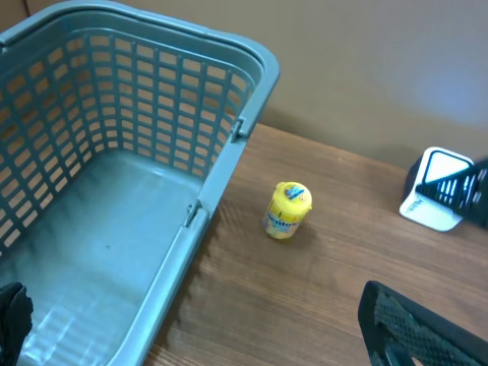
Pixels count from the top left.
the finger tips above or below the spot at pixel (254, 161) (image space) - Below.
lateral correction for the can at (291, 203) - Right.
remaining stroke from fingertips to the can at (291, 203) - 34.9 centimeters.
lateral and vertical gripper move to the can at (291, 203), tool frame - 13.9 centimeters right, 16.6 centimeters down.
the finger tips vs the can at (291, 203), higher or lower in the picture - Lower.
